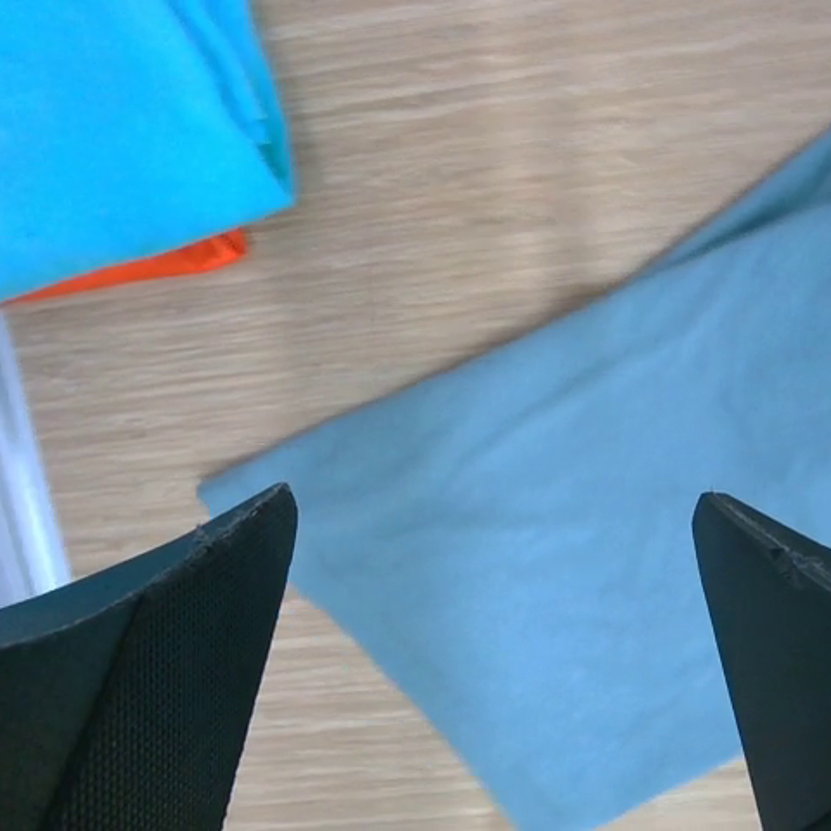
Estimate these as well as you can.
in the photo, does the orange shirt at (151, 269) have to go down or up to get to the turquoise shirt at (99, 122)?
Up

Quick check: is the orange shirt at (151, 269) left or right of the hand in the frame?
Left

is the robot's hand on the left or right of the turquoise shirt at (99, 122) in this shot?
Right

